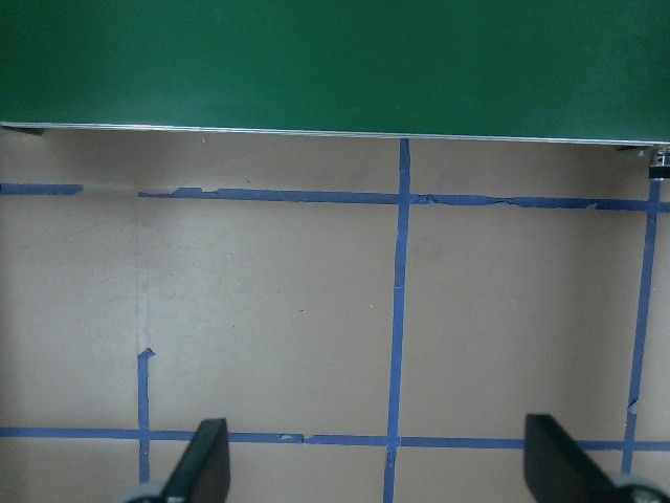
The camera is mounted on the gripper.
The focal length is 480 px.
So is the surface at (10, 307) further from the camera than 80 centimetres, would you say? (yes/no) No
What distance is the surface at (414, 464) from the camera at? Close to 48.5 centimetres.
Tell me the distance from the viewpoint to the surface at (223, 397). Depth: 47.7 centimetres.
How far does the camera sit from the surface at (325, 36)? 37.2 centimetres or so.
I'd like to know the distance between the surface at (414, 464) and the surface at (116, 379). The distance is about 30.6 centimetres.
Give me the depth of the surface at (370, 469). Roughly 48.5 centimetres from the viewpoint.
